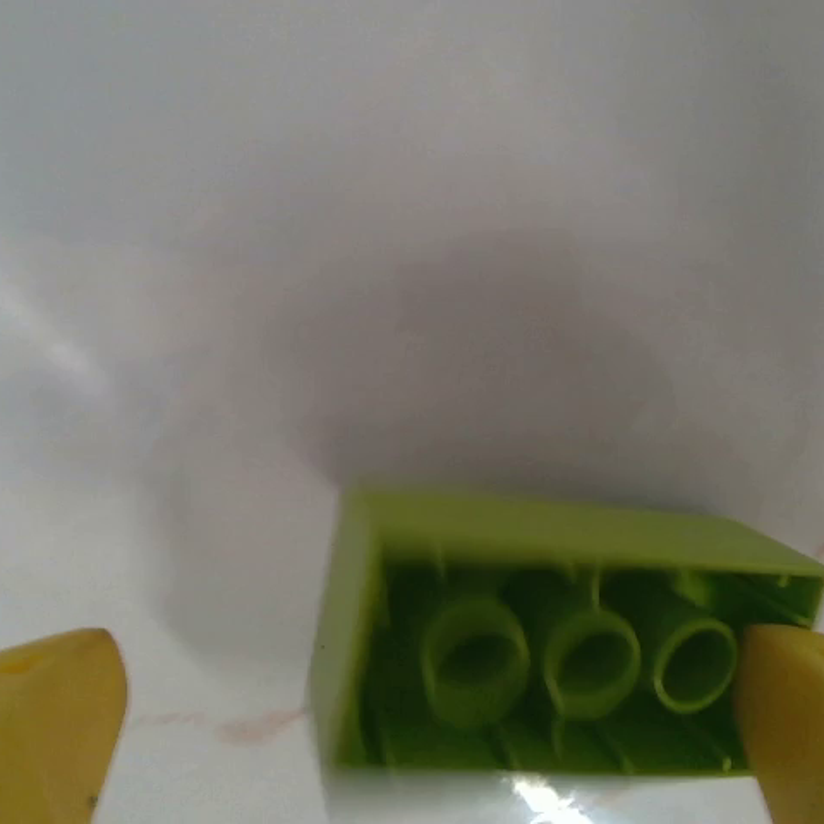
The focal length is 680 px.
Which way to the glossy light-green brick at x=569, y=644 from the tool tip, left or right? right
